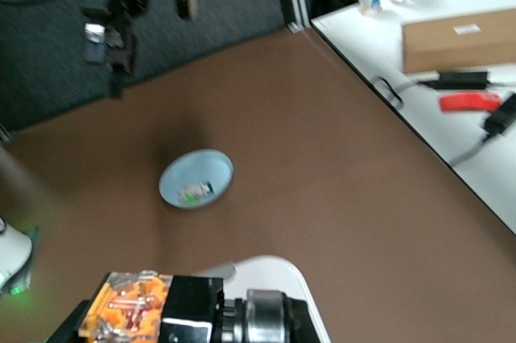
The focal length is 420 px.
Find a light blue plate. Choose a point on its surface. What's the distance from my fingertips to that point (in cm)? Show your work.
Where the fingertips would meet: at (195, 319), depth: about 16.4 cm
Light blue plate: at (196, 177), depth: about 100.8 cm
Forward = object depth - fingertip depth = 100.8 - 16.4 = 84.4 cm
Right of the fingertips: about -5.2 cm
Down from the fingertips: about -3.7 cm
Total distance = sqrt(forward^2 + right^2 + down^2) = sqrt(84.4^2 + (-5.2)^2 + (-3.7)^2) = 84.6 cm
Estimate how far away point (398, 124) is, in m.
0.949
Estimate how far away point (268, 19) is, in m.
1.494
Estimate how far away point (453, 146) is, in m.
0.854
